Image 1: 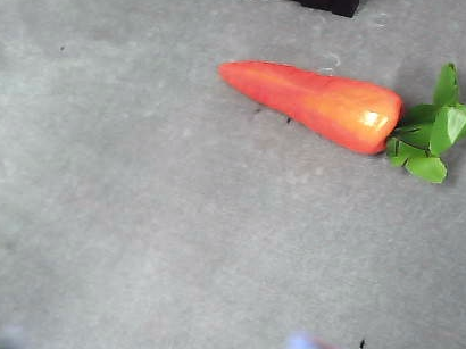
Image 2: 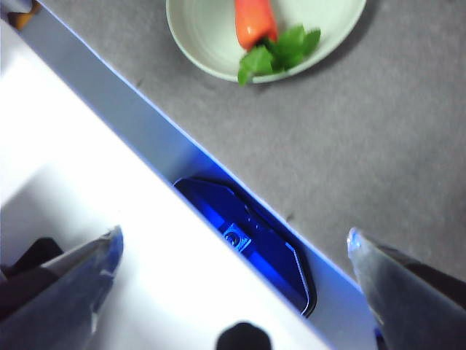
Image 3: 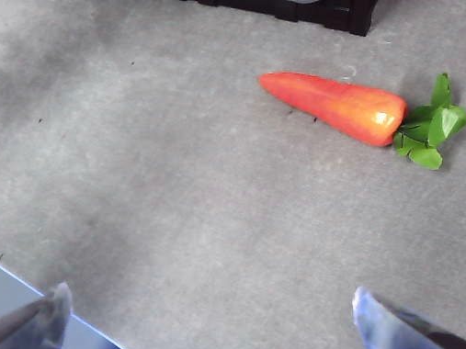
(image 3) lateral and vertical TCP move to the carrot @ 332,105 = 9.7 cm right; 3.6 cm up.
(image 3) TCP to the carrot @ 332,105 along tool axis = 23.8 cm.
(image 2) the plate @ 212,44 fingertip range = 26.8 cm.
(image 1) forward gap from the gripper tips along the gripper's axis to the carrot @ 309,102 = 23.8 cm.
